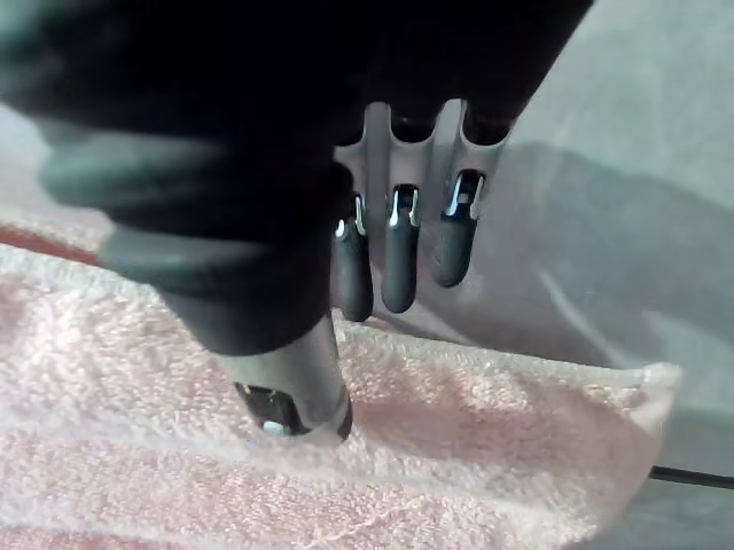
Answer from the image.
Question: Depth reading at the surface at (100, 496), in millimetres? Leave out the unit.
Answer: 132

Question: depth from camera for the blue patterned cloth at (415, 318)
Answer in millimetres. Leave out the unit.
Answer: blue patterned cloth not found

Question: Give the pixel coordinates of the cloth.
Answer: (458, 460)

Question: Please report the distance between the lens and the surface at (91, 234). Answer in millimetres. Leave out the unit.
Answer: 118

